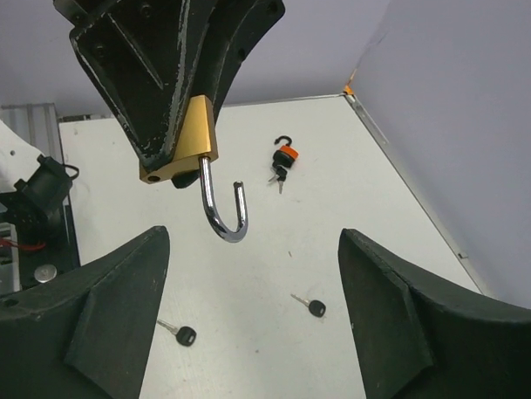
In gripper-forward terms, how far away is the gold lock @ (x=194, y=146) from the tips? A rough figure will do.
0.03 meters

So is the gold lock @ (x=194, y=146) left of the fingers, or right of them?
Left

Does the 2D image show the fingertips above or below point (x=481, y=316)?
Above

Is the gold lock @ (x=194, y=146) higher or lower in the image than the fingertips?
Higher

